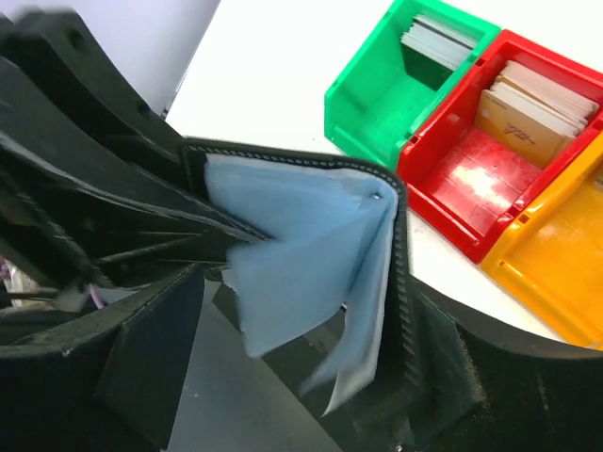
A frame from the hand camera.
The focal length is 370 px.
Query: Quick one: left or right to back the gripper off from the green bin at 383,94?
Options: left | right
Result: left
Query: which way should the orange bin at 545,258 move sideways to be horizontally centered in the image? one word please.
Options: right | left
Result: left
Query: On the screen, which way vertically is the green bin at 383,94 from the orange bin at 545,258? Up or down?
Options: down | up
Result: up
